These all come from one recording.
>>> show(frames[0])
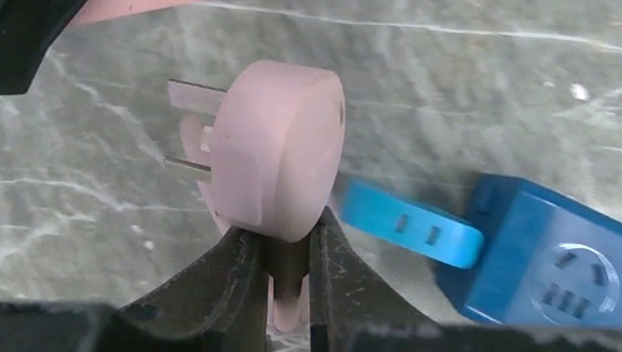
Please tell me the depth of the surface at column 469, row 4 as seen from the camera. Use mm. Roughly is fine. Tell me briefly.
Somewhere near 263 mm.
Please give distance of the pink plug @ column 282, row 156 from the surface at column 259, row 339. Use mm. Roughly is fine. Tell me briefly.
Somewhere around 37 mm.
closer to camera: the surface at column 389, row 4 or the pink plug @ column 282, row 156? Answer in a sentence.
It looks like the pink plug @ column 282, row 156 is nearer.
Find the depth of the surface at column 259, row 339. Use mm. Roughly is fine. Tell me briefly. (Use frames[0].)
About 107 mm from the camera.
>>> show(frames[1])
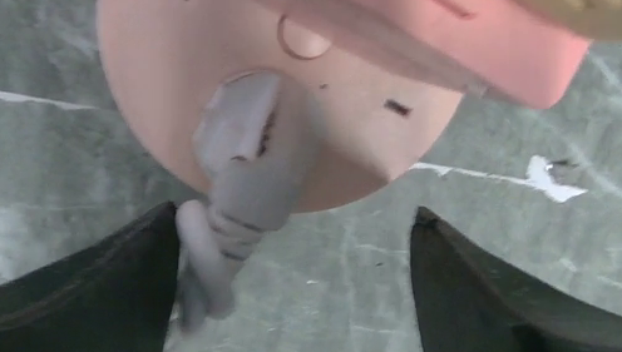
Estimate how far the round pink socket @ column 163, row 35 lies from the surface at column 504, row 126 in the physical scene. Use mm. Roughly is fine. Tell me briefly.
About 129 mm apart.
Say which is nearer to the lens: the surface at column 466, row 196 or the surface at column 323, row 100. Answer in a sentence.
The surface at column 323, row 100 sits closer.
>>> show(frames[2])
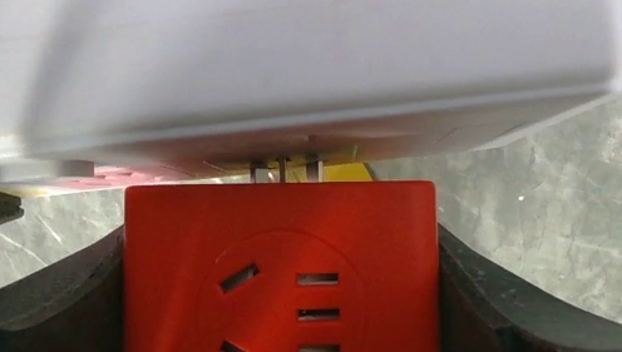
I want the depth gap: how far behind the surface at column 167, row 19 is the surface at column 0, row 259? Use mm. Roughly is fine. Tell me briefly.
Roughly 287 mm farther from the camera.
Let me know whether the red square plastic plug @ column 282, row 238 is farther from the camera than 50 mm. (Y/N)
Y.
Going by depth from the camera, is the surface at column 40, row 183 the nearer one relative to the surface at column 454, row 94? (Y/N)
N.
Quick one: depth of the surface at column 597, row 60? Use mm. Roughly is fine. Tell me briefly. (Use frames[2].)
Close to 78 mm.
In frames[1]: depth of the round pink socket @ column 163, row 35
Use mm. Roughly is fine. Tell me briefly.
About 120 mm from the camera.
